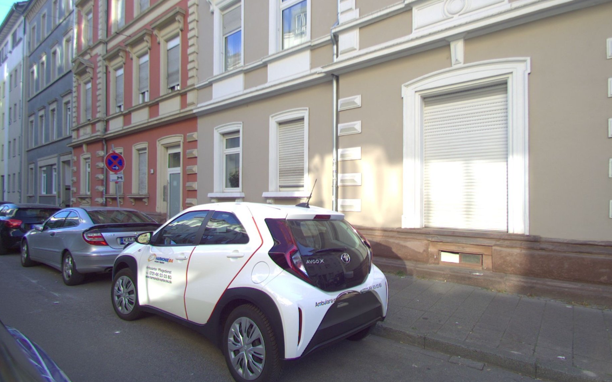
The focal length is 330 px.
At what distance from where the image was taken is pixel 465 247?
5525 mm

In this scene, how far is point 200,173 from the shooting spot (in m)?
10.7

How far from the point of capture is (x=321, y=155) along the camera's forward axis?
7.76 metres

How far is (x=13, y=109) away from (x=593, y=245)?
36.1 m

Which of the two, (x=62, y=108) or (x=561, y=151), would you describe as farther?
(x=62, y=108)

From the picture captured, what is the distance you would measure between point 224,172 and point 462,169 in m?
6.88

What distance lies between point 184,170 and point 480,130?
902 centimetres

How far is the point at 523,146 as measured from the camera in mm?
5147

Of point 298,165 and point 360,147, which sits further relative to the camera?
point 298,165

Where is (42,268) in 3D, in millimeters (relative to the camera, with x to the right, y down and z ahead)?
(-5913, 1698, 7354)

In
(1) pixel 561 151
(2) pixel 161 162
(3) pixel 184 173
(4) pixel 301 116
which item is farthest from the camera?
(2) pixel 161 162

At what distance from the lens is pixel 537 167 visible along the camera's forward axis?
16.5ft

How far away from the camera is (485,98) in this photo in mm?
5766

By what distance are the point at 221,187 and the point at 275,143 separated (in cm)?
259

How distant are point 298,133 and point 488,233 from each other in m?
4.83

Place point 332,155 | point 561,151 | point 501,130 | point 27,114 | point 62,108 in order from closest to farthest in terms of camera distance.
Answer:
1. point 561,151
2. point 501,130
3. point 332,155
4. point 62,108
5. point 27,114

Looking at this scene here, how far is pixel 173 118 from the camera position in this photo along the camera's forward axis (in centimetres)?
1134

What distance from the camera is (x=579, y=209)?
4738mm

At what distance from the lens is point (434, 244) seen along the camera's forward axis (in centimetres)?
590

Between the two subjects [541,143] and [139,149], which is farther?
[139,149]

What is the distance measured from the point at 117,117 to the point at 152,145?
3377 millimetres

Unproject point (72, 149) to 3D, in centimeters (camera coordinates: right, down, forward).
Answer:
(-1287, -220, 1806)

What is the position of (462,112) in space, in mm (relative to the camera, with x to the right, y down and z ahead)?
(2778, -1369, 5949)
